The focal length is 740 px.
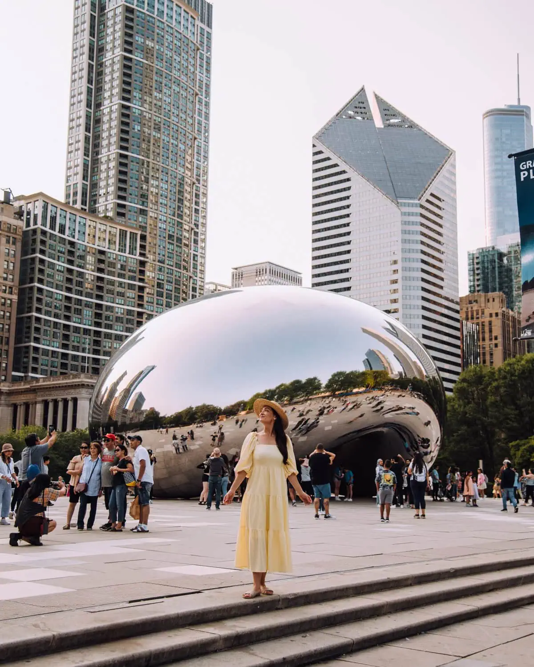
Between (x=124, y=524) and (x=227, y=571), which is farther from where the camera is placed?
(x=124, y=524)

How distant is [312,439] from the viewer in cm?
2131

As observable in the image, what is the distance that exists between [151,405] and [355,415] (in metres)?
5.87

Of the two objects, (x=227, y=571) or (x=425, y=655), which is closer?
(x=425, y=655)

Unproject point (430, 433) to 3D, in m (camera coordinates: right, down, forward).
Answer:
(5.29, 3.24, 23.83)

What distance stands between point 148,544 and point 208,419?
10.1 m

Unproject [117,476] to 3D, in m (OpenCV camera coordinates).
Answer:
(-2.56, 2.46, 12.62)

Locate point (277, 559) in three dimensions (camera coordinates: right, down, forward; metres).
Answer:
(0.09, 1.98, 6.45)

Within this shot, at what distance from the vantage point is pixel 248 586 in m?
6.98

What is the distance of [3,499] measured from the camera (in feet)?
47.3

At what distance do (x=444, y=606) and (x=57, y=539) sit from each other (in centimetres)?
626

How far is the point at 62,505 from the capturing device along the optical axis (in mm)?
21062

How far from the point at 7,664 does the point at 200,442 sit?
53.5ft

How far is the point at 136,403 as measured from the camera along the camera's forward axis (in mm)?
21359

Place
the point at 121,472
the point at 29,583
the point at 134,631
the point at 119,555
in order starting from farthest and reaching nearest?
the point at 121,472, the point at 119,555, the point at 29,583, the point at 134,631

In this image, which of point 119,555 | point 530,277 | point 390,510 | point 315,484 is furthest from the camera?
point 530,277

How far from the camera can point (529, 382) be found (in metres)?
60.3

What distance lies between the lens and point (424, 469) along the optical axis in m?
18.2

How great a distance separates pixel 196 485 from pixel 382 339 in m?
7.16

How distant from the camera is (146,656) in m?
4.89

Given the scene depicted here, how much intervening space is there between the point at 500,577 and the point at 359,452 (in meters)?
15.1

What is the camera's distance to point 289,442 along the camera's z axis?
7117mm

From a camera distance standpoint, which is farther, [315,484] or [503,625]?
[315,484]
